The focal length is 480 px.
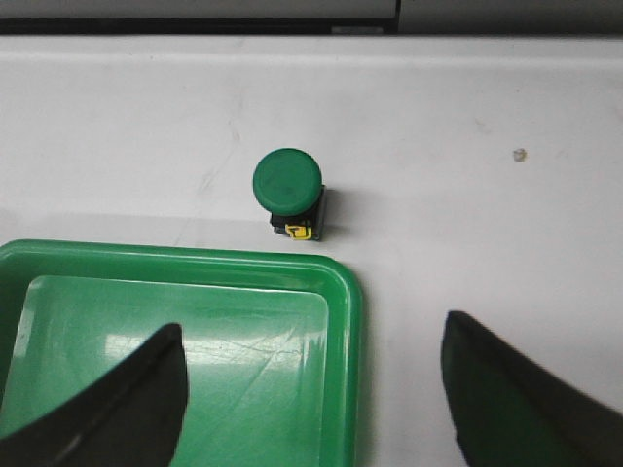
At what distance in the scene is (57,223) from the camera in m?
0.352

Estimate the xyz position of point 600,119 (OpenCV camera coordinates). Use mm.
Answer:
(200, -71, 332)

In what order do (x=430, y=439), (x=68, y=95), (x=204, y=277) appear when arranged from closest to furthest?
(x=430, y=439) < (x=204, y=277) < (x=68, y=95)

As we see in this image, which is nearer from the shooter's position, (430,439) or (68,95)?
(430,439)

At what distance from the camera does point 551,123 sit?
334 millimetres

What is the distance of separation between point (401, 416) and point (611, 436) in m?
0.247

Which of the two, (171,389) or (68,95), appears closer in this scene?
(171,389)

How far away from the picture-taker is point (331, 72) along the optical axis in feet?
1.190

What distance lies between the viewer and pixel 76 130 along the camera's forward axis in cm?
37.2

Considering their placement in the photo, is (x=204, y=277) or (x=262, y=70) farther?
(x=262, y=70)

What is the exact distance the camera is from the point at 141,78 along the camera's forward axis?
0.378m

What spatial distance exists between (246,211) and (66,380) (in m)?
0.163

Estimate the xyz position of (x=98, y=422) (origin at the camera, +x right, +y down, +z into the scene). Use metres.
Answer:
(-0.032, 0.030, 0.073)

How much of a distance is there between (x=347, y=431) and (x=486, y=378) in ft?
0.662

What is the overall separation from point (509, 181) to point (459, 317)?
24.4cm

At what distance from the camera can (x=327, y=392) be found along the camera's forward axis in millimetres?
297

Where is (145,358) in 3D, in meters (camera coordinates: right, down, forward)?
(-0.031, 0.026, 0.093)

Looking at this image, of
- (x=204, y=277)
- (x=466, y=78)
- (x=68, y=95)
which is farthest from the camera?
(x=68, y=95)

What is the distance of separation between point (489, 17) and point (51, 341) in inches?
14.96

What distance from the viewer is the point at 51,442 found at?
67 millimetres

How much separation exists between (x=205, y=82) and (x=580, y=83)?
0.273 meters

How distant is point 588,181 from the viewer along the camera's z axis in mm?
321

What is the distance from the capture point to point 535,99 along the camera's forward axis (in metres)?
0.340
